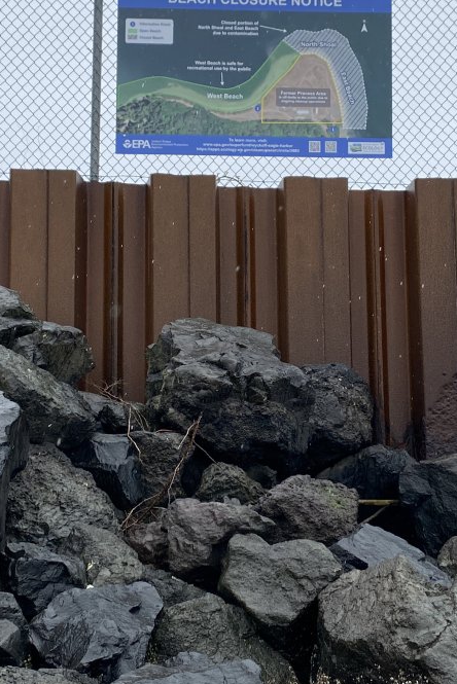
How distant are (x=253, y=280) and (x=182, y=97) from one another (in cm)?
126

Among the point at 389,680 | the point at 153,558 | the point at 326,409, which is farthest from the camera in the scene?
the point at 326,409

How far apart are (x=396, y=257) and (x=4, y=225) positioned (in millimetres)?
2573

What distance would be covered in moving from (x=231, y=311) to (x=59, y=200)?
4.31 feet

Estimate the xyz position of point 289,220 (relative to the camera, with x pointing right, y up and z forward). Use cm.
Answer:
(40, 80, 659)

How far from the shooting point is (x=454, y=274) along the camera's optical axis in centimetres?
656

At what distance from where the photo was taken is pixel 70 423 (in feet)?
16.8

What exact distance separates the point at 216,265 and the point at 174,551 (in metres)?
2.39

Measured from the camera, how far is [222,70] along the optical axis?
21.1 feet

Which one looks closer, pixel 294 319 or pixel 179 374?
pixel 179 374

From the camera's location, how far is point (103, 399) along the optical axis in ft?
19.5

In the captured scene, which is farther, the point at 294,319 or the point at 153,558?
the point at 294,319

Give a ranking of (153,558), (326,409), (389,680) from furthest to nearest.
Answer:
1. (326,409)
2. (153,558)
3. (389,680)

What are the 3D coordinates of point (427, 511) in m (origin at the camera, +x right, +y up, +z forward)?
(1.09, -0.93, 5.52)

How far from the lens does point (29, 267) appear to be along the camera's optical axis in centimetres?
644

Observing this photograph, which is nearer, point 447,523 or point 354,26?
point 447,523

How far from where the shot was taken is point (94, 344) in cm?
646

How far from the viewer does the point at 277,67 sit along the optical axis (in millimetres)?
6453

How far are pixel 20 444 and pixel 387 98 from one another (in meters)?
3.34

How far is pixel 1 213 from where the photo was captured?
258 inches

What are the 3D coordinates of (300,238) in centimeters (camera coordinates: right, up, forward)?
(47, 68, 660)

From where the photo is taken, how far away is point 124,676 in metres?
3.72

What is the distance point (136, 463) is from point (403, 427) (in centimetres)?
196
